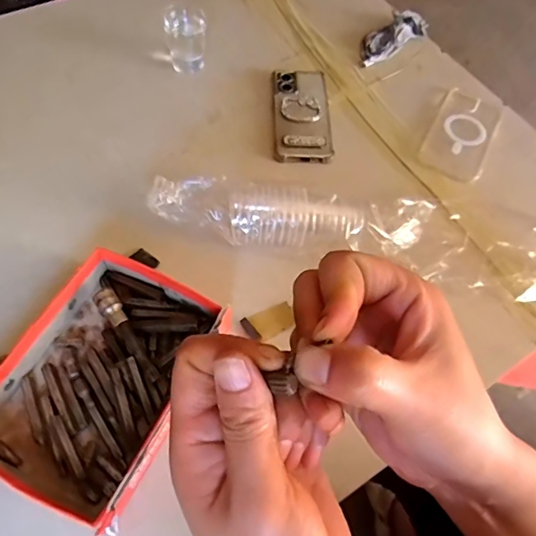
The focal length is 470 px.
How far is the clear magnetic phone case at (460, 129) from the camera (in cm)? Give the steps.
Endpoints: (479, 99), (444, 175)
True size: about 11.4 cm
Size in the image = sqrt((479 - 444)^2 + (175 - 99)^2) = 84 px
Depth = focal length * true size / size in the image = 470 * 11.4 / 84 = 63.8 cm
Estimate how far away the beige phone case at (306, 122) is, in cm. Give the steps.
Endpoints: (302, 71), (304, 161)
True size: about 12.2 cm
Size in the image = sqrt((304 - 302)^2 + (161 - 71)^2) = 90 px
Depth = focal length * true size / size in the image = 470 * 12.2 / 90 = 63.7 cm
